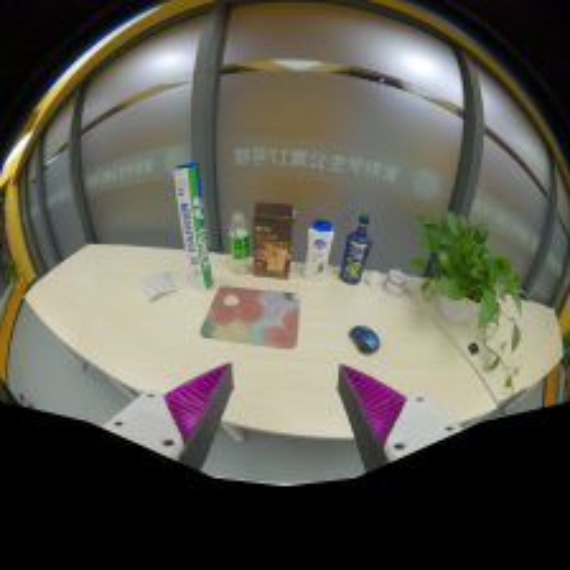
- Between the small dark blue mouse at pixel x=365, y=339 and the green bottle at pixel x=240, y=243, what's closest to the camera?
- The small dark blue mouse
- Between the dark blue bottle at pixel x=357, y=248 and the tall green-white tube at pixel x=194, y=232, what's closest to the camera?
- The tall green-white tube
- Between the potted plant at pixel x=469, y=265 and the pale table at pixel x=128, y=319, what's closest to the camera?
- The potted plant
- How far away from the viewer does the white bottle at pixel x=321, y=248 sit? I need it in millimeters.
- 671 millimetres
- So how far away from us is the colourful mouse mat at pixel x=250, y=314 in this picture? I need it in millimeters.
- 614 millimetres
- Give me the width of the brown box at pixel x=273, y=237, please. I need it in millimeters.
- 108 millimetres
